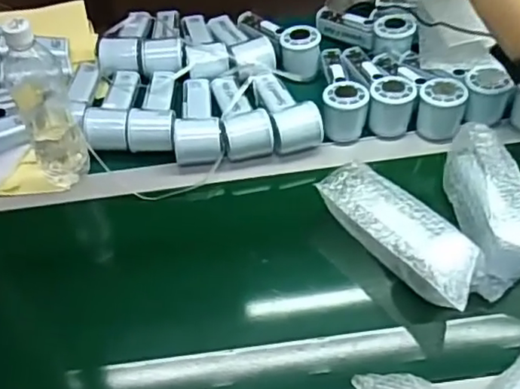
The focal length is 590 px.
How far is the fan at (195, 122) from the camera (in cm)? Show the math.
Edge pixels: (194, 79), (199, 164)
True size ≈ 11.5 cm
Apparent size = √((199 - 194)² + (164 - 79)²) = 85 px
Depth = focal length · true size / apparent size = 590 · 11.5 / 85 = 79.8 cm
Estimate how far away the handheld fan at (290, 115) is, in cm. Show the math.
Edge pixels: (271, 74), (303, 150)
True size ≈ 11.2 cm
Apparent size = √((303 - 271)² + (150 - 74)²) = 82 px
Depth = focal length · true size / apparent size = 590 · 11.2 / 82 = 80.6 cm
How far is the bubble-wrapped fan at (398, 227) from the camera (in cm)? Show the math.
Edge pixels: (321, 180), (467, 304)
True size ≈ 21.6 cm
Apparent size = √((467 - 321)² + (304 - 180)²) = 192 px
Depth = focal length · true size / apparent size = 590 · 21.6 / 192 = 66.4 cm
